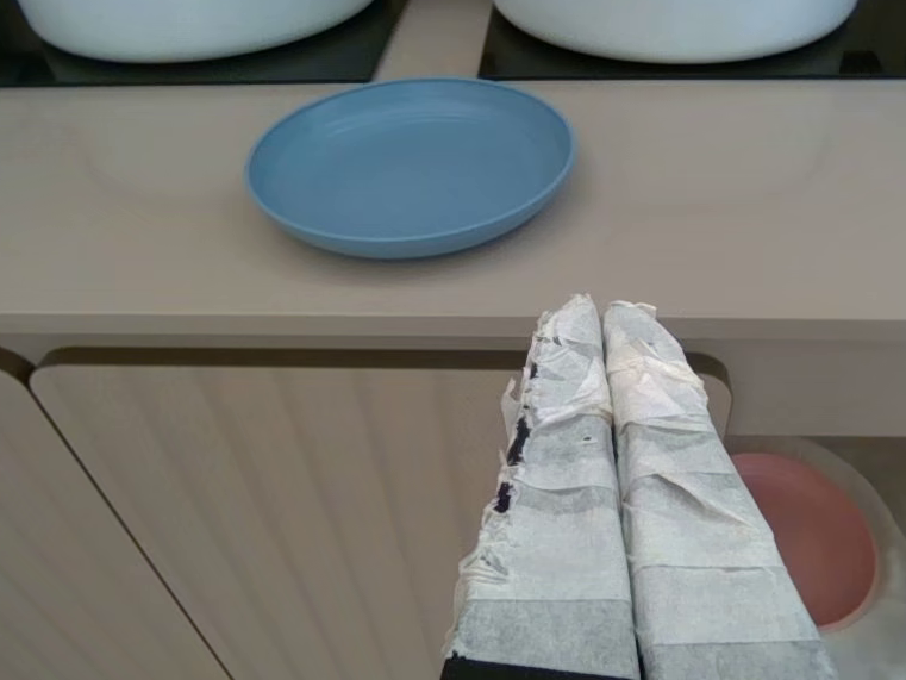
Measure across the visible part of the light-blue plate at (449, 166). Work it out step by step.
Actual size ≈ 19.7 cm
Endpoints: (244, 182), (577, 157)
Size in the image = √((577 − 244)² + (182 − 157)²) = 334 px
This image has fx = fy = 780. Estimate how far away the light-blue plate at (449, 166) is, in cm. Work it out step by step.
Depth = focal length × actual size ÷ size in the image = 780 × 19.7 ÷ 334 = 46.0 cm
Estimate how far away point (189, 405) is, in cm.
44.8
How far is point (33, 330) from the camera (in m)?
0.420
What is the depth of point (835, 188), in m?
0.480
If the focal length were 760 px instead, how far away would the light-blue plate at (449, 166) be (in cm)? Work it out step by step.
Depth = focal length × actual size ÷ size in the image = 760 × 19.7 ÷ 334 = 44.8 cm
